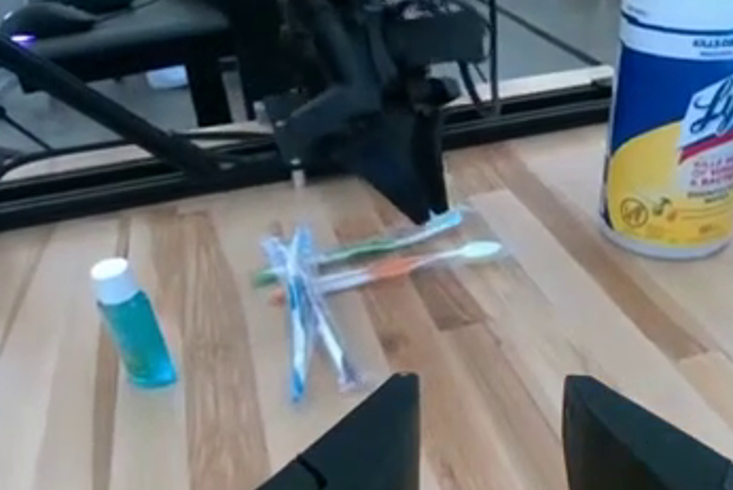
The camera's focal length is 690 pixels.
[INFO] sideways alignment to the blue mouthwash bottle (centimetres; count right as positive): -19.8
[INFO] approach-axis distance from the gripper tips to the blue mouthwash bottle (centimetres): 29.4
